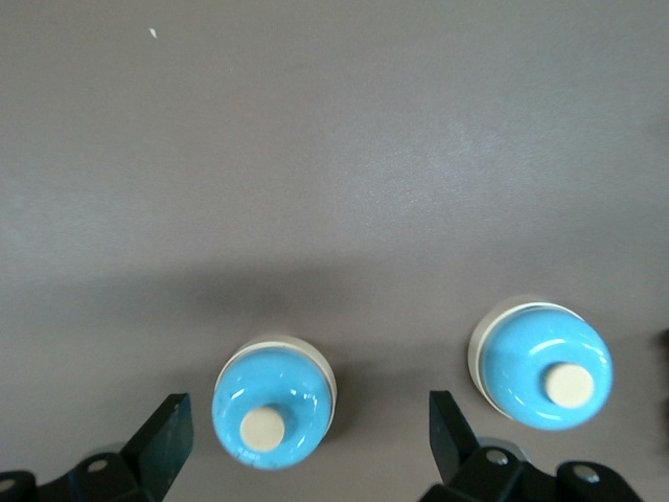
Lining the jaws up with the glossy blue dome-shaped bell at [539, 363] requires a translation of 0.10 metres right and 0.01 metres up.
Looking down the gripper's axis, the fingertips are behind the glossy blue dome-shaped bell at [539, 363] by 0.02 metres.
